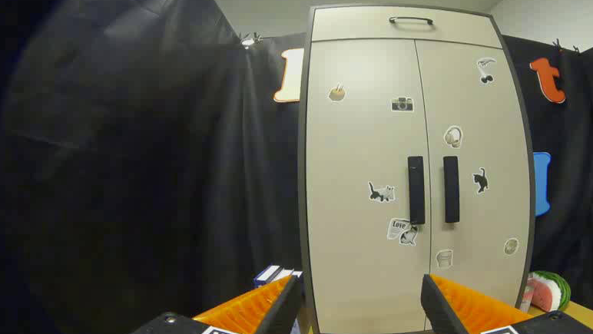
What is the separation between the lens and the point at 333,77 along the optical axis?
49.2 cm

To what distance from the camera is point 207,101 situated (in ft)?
2.62

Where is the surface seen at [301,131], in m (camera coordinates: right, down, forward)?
(0.008, -0.081, 0.494)

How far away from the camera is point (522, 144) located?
0.36 m

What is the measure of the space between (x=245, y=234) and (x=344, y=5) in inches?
38.35

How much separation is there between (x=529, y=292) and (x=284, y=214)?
94.5 centimetres

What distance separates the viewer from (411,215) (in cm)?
39.8

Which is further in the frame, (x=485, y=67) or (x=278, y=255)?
(x=278, y=255)

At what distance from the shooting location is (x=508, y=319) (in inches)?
2.21

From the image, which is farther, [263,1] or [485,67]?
[263,1]

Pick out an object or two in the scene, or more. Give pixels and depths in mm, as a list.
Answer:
- top panel (411,20): 463 mm

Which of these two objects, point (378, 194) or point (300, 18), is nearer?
point (378, 194)

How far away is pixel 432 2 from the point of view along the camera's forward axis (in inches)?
54.22

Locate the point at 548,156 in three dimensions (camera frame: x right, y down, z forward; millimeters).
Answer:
(967, -56, 577)

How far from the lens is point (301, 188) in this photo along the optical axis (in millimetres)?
483

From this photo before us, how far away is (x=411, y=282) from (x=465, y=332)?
1.444 ft

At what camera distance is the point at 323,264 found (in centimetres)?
46.6

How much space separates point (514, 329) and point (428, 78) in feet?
1.74
